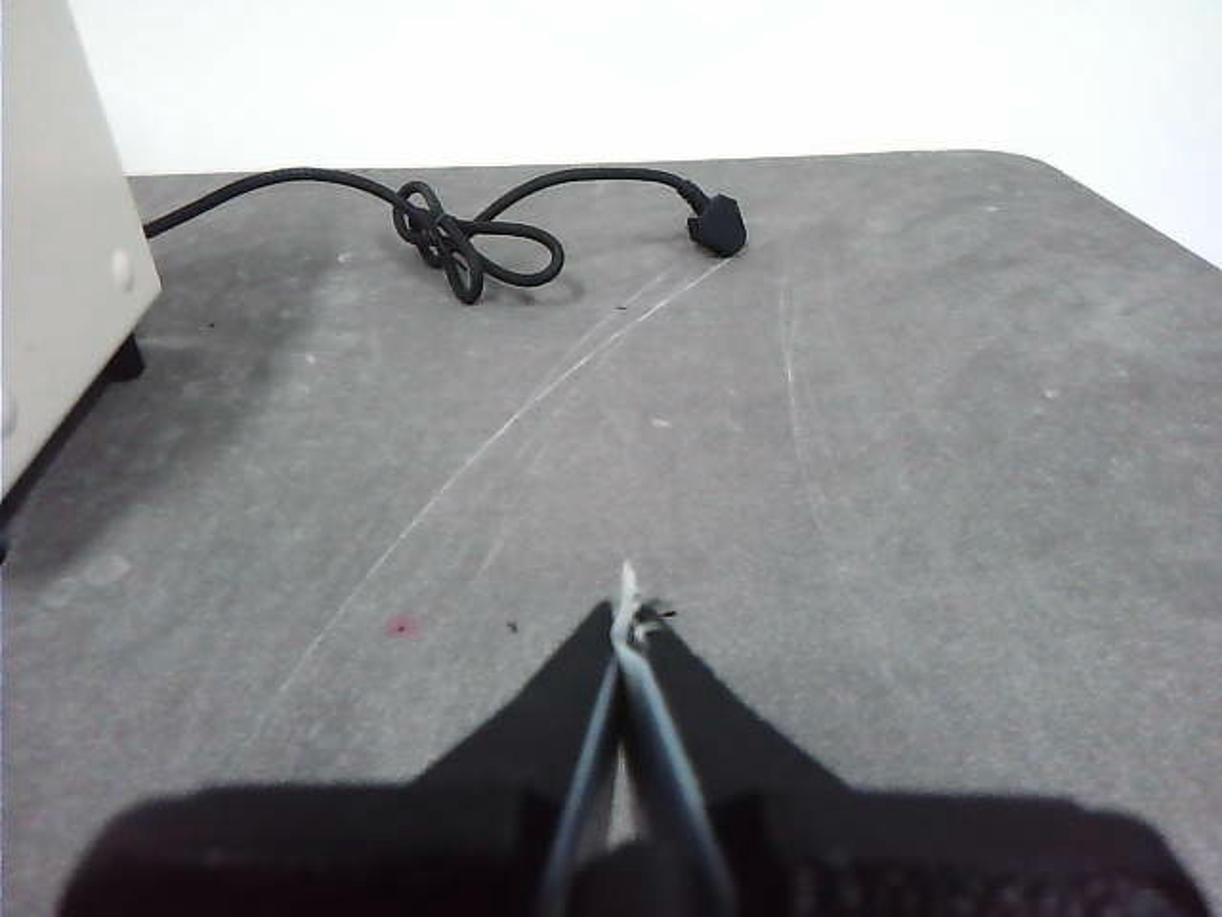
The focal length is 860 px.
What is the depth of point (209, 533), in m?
0.322
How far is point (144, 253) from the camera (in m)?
0.410
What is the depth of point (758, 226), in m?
0.595
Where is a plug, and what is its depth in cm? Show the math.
Position in the image: (718, 224)
Edge pixels: (703, 210), (741, 248)
Apparent span = sqrt((741 - 703)^2 + (248 - 210)^2) = 54 px
True span: about 3.4 cm
Distance = focal length * true span / apparent span = 860 * 3.4 / 54 = 54.1 cm
